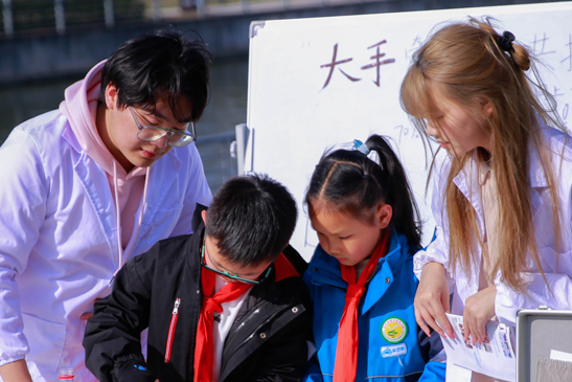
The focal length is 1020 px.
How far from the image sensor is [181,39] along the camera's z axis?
2.68m

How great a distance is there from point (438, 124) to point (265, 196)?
0.47 metres

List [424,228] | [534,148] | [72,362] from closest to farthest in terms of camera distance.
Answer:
[534,148], [72,362], [424,228]

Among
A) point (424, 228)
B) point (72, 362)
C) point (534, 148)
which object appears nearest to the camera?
point (534, 148)

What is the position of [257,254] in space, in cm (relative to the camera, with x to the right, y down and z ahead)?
(-7, 15, 245)

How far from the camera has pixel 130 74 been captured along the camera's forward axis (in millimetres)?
2581

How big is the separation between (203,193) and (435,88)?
108cm

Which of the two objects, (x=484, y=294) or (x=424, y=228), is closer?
(x=484, y=294)

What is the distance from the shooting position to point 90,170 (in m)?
2.79

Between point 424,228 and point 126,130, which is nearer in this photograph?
point 126,130

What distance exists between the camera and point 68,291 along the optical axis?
279 cm

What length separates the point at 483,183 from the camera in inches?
95.8

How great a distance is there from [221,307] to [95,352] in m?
0.34

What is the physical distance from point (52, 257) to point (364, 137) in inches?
54.7

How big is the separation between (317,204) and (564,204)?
25.8 inches

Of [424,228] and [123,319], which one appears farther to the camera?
[424,228]

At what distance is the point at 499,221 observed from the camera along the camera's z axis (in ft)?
7.63

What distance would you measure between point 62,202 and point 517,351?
1.29 meters

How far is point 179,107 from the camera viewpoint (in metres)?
2.62

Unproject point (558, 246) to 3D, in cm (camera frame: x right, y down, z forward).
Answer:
(63, 13, 233)

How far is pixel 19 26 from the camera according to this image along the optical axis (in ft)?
75.0

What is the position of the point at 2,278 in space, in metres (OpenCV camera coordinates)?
(-0.73, 0.23, 2.61)

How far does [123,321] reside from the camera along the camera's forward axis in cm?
269
